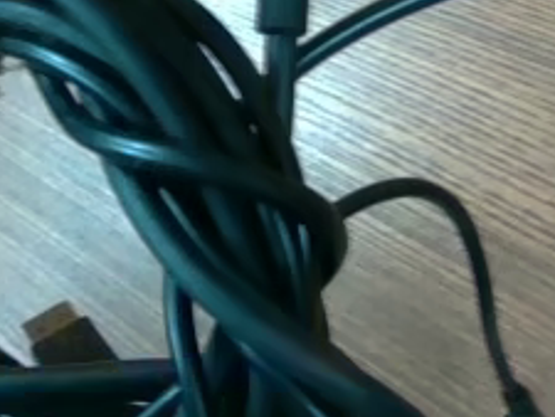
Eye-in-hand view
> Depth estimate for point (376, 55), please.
11.0 inches
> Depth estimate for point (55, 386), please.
4.4 inches
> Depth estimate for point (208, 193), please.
3.5 inches
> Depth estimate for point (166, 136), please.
3.5 inches
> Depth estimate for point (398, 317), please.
10.0 inches
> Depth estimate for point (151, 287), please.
11.3 inches
